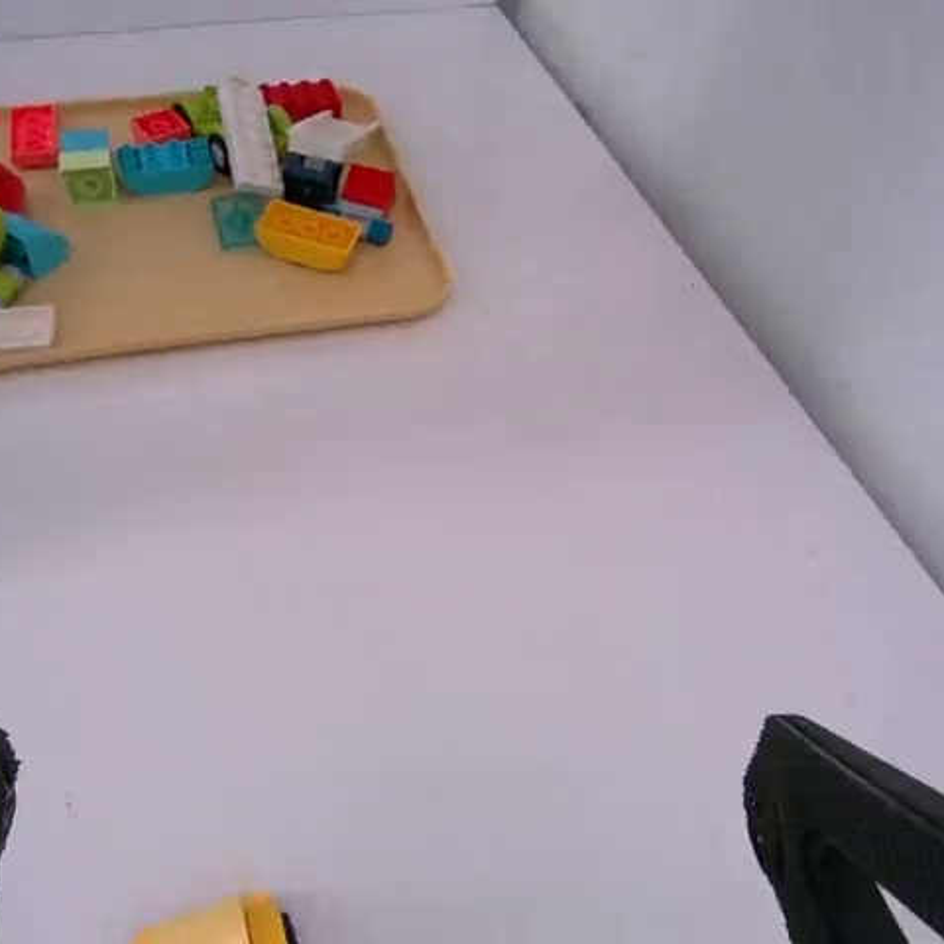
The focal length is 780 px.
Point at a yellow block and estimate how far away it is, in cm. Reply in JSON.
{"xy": [307, 236], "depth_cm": 49.7}
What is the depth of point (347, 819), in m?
0.320
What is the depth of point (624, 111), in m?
0.633
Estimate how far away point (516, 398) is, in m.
0.461
